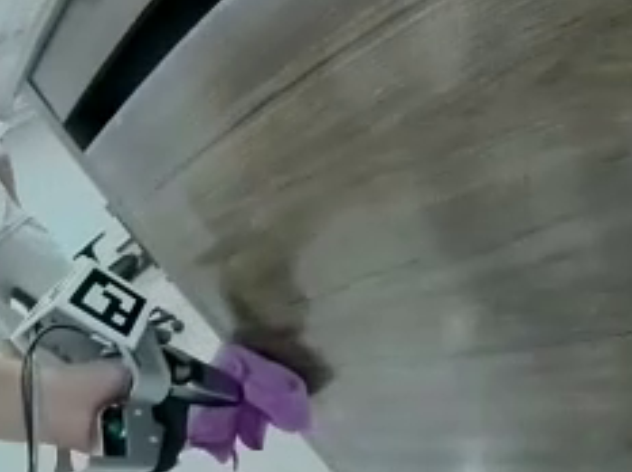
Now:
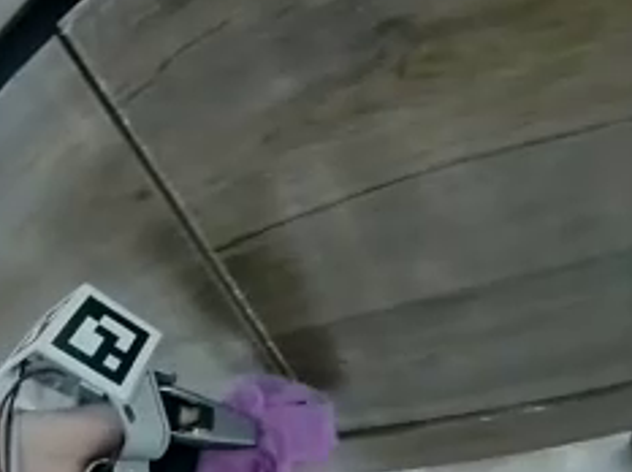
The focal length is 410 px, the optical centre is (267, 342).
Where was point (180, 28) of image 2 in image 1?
out of view
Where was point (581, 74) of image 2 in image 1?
out of view
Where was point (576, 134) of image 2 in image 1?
out of view
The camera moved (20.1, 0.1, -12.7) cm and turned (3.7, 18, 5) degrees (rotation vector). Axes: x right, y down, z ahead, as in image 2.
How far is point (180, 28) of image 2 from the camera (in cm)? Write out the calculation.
In image 1: out of view, so can't triangulate
Depth by eye ≈ 20.9 cm
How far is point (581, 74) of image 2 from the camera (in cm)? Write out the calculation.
In image 1: out of view, so can't triangulate
Depth by eye ≈ 17.4 cm
